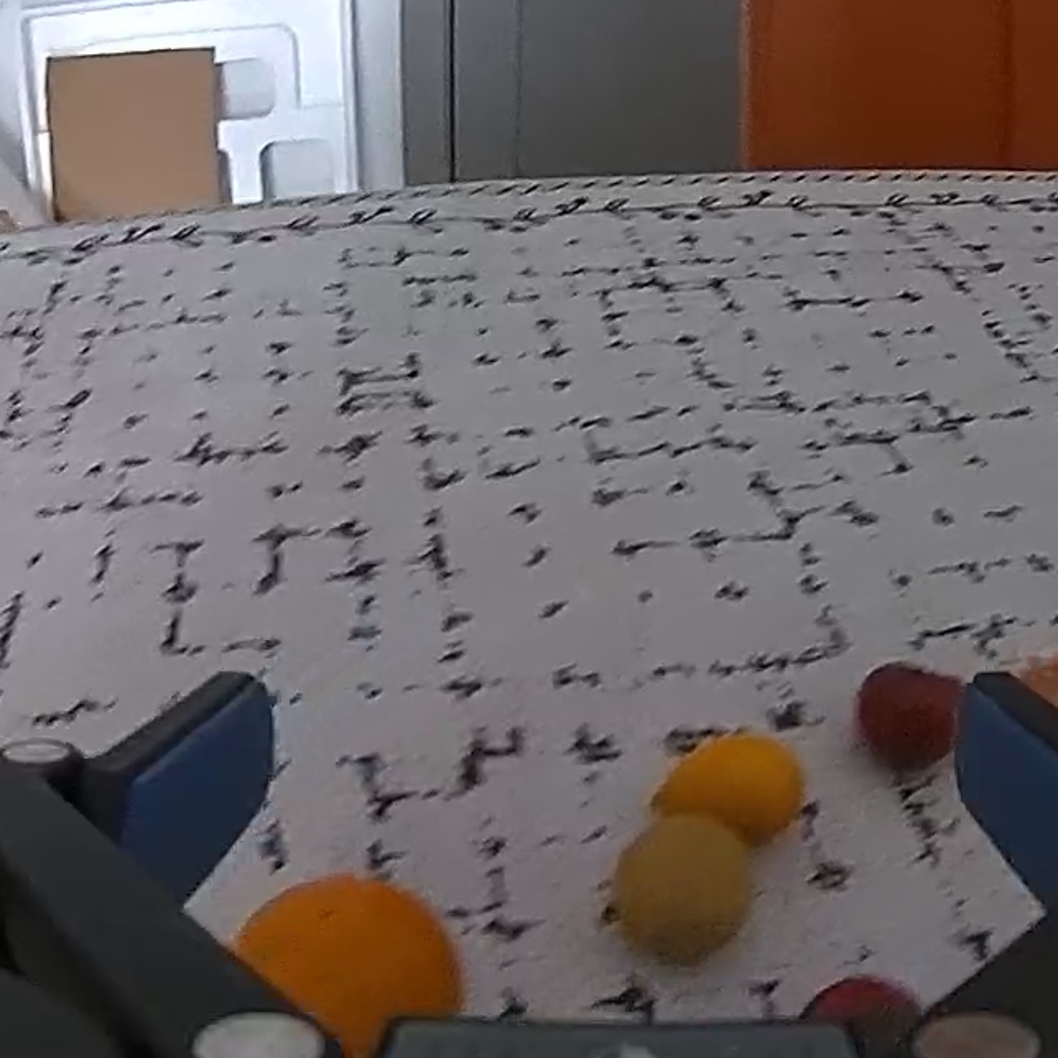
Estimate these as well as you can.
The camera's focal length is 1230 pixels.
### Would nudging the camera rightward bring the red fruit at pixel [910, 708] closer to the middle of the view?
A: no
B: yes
B: yes

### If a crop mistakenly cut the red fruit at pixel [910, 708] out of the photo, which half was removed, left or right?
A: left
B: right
B: right

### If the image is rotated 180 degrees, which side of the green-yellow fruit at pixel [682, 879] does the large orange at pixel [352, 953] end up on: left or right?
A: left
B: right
B: right

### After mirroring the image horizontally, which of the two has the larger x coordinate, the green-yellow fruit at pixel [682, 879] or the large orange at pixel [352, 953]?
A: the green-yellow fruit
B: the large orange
B: the large orange

